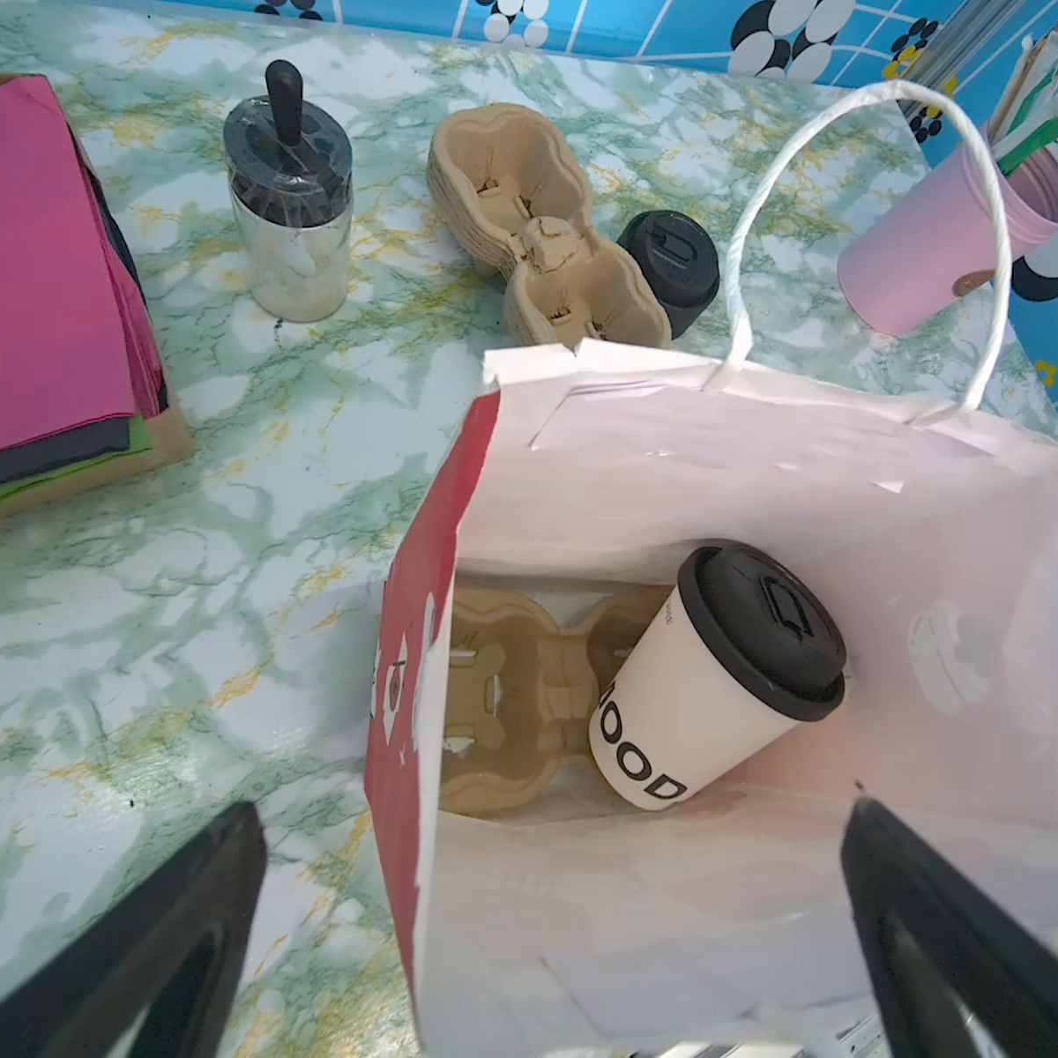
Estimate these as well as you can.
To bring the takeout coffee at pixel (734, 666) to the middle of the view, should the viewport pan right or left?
Right
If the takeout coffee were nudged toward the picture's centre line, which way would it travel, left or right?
Left
